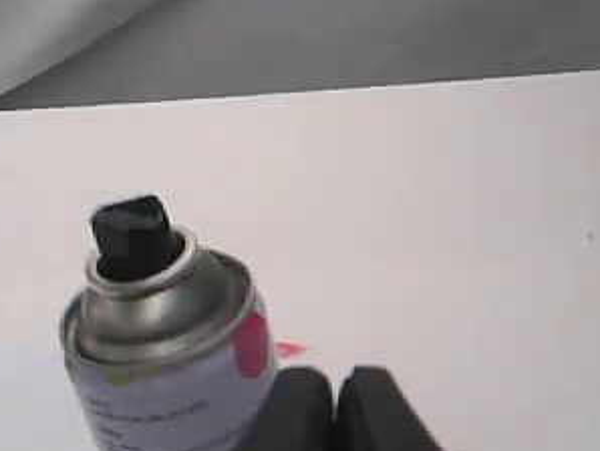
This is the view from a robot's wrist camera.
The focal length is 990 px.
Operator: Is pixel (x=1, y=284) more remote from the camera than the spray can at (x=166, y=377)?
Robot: yes
